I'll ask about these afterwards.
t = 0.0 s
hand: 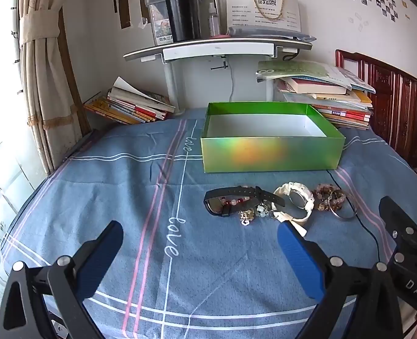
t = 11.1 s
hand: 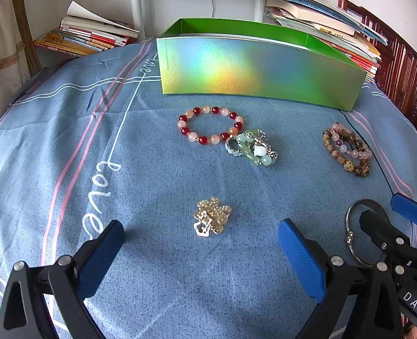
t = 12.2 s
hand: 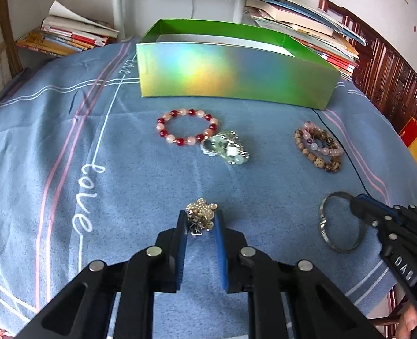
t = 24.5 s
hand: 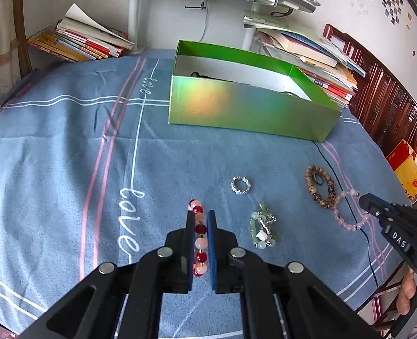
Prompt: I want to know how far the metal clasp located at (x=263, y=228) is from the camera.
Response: Around 16.8 cm.

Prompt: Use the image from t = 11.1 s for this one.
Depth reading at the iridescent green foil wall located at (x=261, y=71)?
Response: The camera is 18.7 cm from the iridescent green foil wall located at (x=261, y=71).

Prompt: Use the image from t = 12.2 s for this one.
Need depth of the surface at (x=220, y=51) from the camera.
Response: The camera is 17.6 cm from the surface at (x=220, y=51).

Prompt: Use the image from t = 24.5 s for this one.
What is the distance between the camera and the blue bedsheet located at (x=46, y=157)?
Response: 17.5 cm, roughly.

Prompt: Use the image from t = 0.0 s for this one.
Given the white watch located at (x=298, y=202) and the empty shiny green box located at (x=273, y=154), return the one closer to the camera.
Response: The white watch.

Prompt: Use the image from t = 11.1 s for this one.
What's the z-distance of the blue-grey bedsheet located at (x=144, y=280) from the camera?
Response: 9.3 cm or so.

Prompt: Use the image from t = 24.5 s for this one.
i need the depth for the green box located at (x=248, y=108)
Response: Estimated at 23.9 cm.

